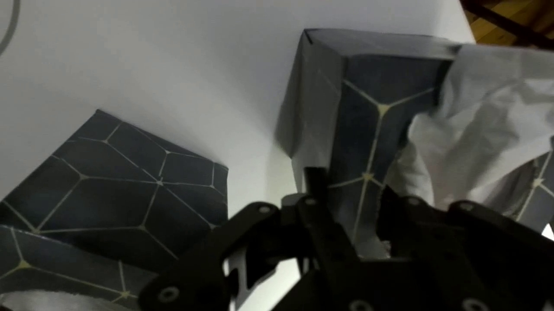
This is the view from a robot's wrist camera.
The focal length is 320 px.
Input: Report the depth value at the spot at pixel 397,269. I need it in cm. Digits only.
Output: 9.2
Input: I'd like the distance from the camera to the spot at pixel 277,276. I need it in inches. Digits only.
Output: 13.8
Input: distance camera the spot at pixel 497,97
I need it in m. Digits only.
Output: 0.114
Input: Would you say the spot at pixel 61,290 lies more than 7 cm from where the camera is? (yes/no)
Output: Yes.
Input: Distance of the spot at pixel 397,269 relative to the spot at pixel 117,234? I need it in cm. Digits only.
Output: 12.5
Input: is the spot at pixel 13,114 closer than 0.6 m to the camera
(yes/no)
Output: Yes.
